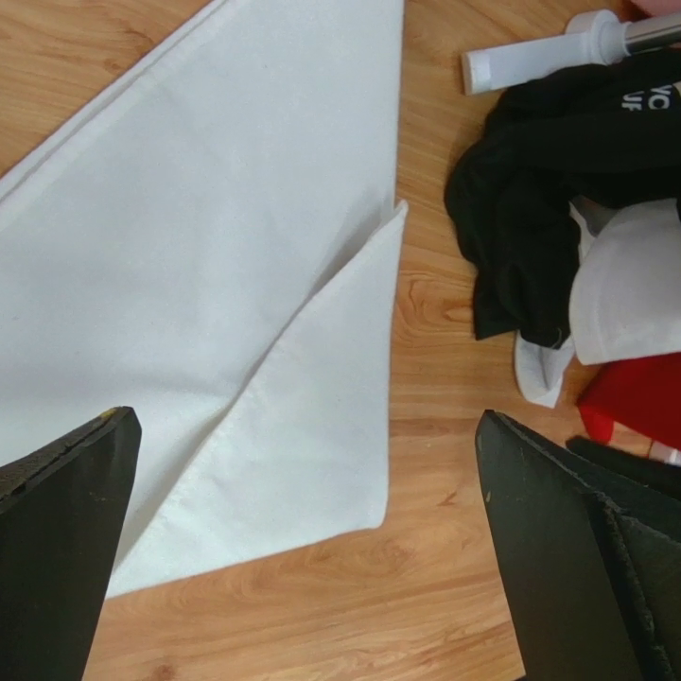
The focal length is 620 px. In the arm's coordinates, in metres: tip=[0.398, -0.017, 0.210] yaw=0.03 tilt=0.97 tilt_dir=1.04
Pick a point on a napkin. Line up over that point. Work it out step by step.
Napkin: pixel (304, 426)
Going straight down, the gripper lands at: (67, 350)
Gap right in the image: about 0.151 m
Gap up in the image: about -0.059 m
Image right, in the arm's axes = (cos(yaw), sin(yaw)) = (cos(0.03), sin(0.03)) = (1.000, 0.030)
Image up, in the arm's axes = (-sin(yaw), cos(yaw)) = (-0.030, 1.000)
Move = gap right * image right + gap up * image up = 0.151 * (1.000, 0.030) + (-0.059) * (-0.030, 1.000) = (0.153, -0.054) m
Goal = tip + move = (0.398, -0.017) + (0.153, -0.054) = (0.551, -0.071) m
Length of the move = sqrt(0.153^2 + (-0.054)^2) = 0.162 m
Lined up already (within 0.02 m)? 0.162 >= 0.02, so no
